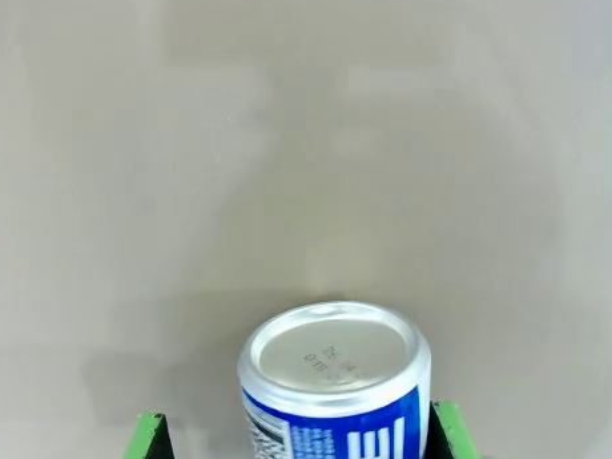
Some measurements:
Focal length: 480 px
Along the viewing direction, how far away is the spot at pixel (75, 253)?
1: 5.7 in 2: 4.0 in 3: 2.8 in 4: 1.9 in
1
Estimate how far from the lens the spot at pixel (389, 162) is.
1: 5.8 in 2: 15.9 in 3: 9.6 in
1
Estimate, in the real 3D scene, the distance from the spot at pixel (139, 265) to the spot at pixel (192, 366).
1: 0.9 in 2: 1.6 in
2
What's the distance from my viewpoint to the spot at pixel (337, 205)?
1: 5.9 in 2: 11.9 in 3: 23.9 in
1
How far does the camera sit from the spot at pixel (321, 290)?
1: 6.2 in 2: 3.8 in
1
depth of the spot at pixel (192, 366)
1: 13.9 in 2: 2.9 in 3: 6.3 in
3
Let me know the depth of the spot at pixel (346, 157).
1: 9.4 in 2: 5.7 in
2
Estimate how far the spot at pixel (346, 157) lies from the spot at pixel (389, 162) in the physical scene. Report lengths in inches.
0.5 in
